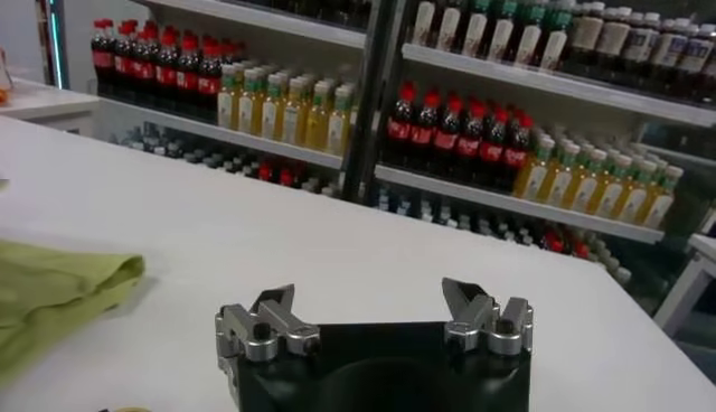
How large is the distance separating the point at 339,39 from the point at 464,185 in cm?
55.9

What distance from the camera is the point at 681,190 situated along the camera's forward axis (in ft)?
3.470

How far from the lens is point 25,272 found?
0.348 metres

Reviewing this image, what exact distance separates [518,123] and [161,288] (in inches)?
39.99

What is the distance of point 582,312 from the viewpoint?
492 millimetres

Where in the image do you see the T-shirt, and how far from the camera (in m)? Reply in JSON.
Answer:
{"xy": [55, 291], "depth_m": 0.335}

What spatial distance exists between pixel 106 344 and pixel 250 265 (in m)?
0.162

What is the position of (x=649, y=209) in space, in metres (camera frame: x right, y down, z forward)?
(0.840, -0.001, 1.075)

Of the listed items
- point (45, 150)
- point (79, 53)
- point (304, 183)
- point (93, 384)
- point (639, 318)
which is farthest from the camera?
point (79, 53)

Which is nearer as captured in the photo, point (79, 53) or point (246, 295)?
point (246, 295)

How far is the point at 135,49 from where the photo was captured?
1132mm

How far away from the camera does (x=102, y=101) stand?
3.866 feet

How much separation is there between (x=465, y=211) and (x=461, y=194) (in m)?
0.239

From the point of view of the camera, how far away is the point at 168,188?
565mm

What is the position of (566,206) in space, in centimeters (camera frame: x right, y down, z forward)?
(61.6, -1.2, 111.2)

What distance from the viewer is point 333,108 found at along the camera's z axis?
1.140 meters

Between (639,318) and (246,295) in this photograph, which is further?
(639,318)

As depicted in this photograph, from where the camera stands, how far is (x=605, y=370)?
40.0cm
